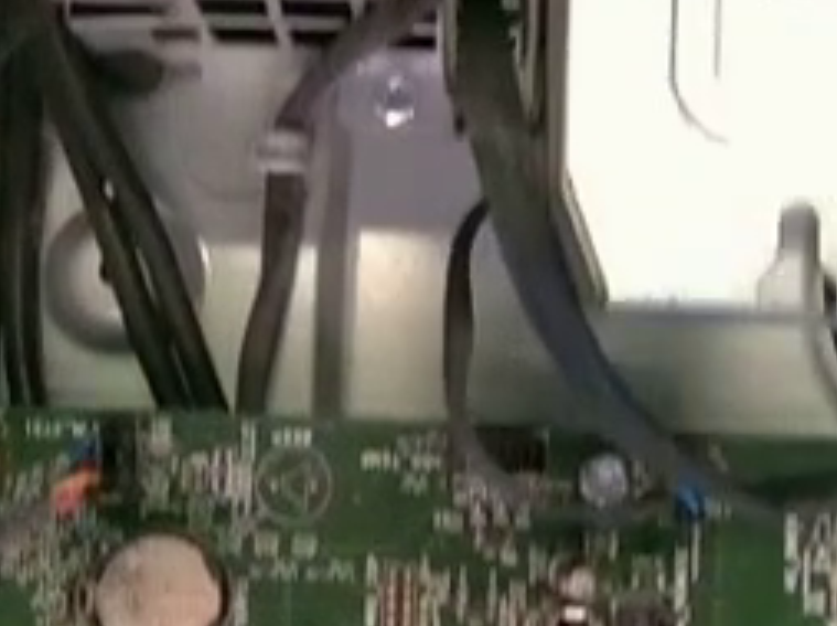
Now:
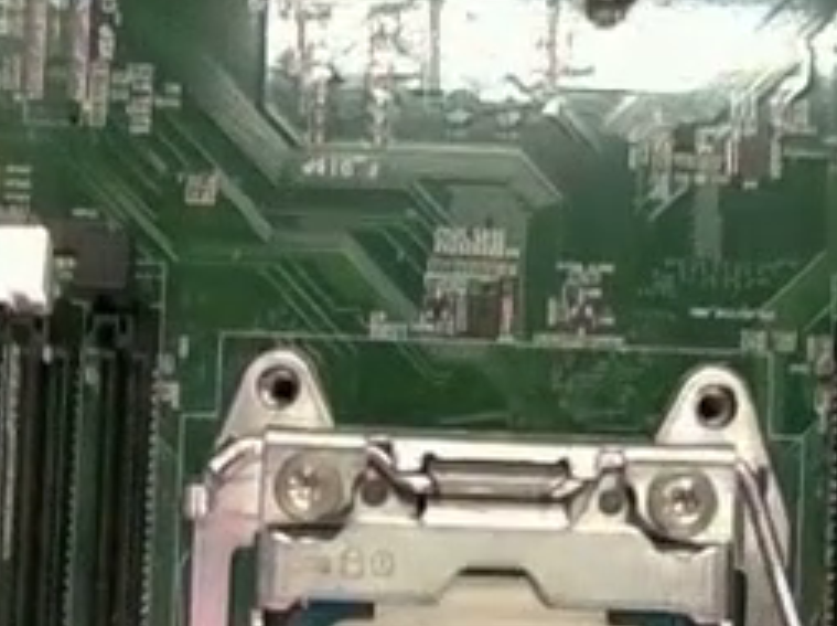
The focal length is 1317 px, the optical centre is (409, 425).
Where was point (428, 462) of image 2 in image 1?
out of view
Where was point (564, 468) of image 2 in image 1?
out of view
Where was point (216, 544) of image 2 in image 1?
out of view
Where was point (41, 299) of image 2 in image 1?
out of view
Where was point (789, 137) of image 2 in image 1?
out of view
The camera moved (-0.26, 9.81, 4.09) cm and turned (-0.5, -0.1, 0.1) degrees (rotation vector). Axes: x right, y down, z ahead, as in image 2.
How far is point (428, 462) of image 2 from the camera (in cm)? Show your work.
Match in image 1: out of view, so can't triangulate
Estimated depth ≈ 16.4 cm
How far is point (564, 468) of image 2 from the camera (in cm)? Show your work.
Match in image 1: out of view, so can't triangulate
Estimated depth ≈ 16.4 cm
